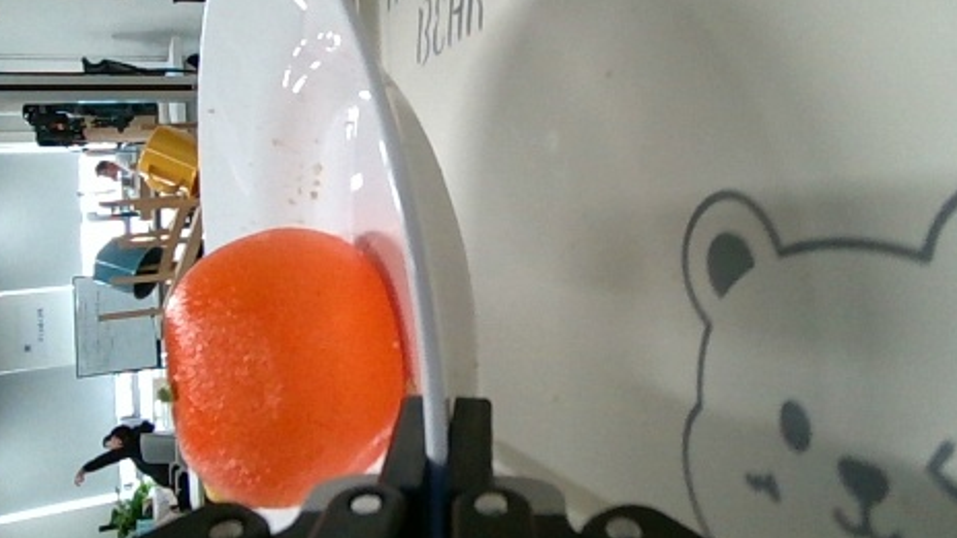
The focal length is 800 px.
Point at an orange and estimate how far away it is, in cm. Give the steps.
Pixel: (283, 361)
Endpoints: (169, 382), (402, 353)
Apparent size = √((402 - 169)² + (382 - 353)²) = 235 px
Actual size ≈ 5.8 cm
Depth = focal length × actual size / apparent size = 800 × 5.8 / 235 = 19.7 cm
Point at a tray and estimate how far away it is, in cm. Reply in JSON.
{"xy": [830, 73], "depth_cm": 15.4}
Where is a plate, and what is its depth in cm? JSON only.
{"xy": [314, 114], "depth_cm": 24.3}
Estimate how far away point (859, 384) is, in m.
0.150
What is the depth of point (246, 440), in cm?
18.9
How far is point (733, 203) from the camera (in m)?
0.180
